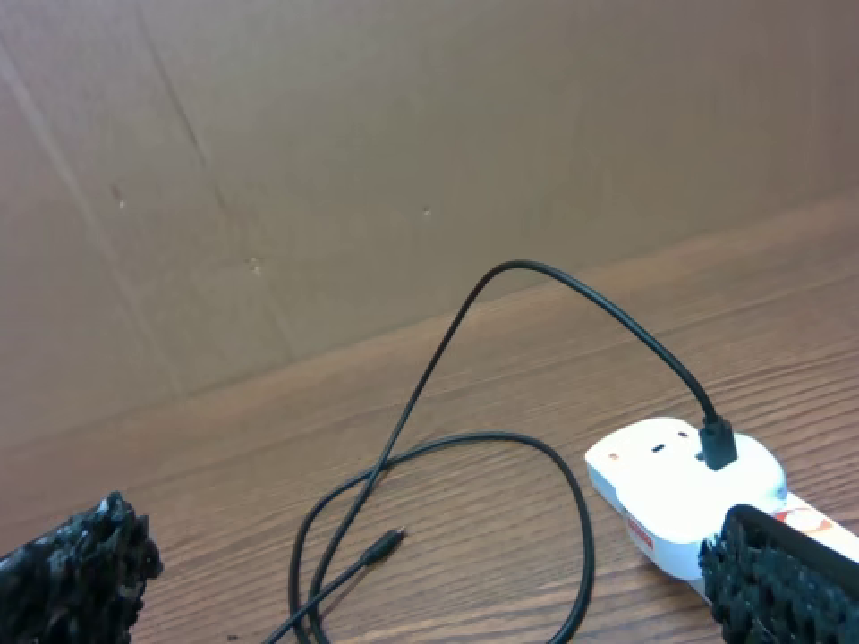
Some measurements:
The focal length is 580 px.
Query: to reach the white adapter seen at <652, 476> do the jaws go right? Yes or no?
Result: Yes
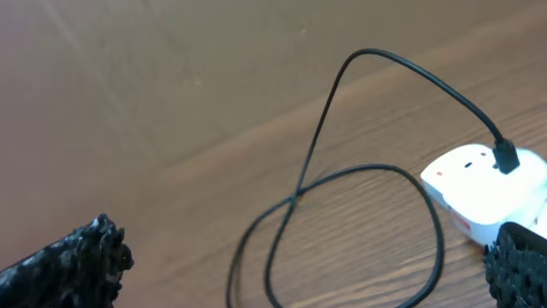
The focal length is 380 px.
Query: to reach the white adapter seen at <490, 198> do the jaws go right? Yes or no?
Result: Yes
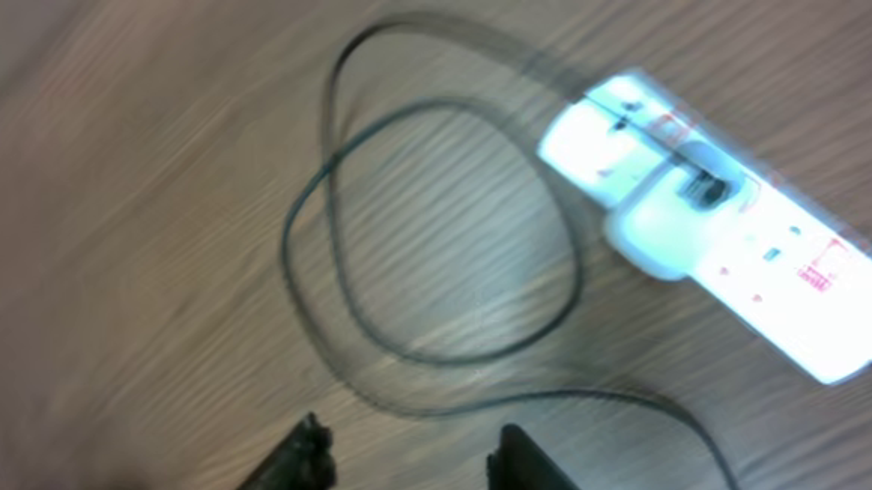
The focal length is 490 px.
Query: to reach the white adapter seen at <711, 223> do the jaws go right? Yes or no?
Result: Yes
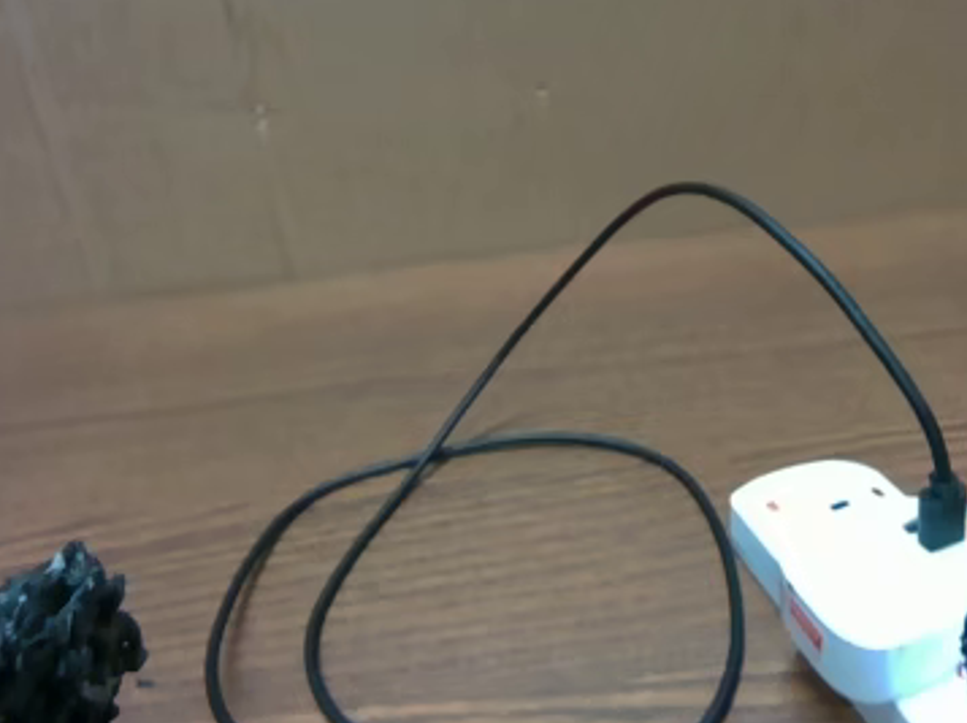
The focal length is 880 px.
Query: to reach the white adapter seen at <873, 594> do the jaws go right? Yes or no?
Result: Yes
